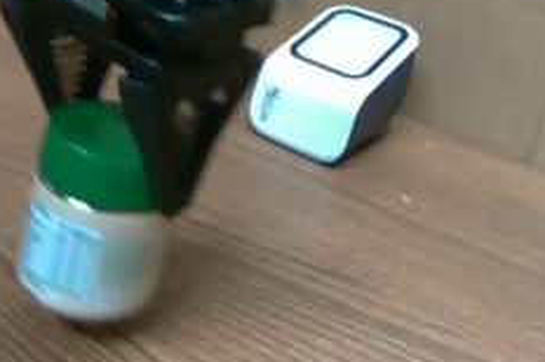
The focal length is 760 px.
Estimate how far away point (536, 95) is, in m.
0.621
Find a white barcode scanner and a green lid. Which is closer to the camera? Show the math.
White barcode scanner: pixel (332, 81), depth: about 56.7 cm
Green lid: pixel (92, 170), depth: about 31.7 cm
Depths: 31.7 < 56.7
Closer to the camera: green lid
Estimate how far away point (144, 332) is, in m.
0.378
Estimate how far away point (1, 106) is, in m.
0.577
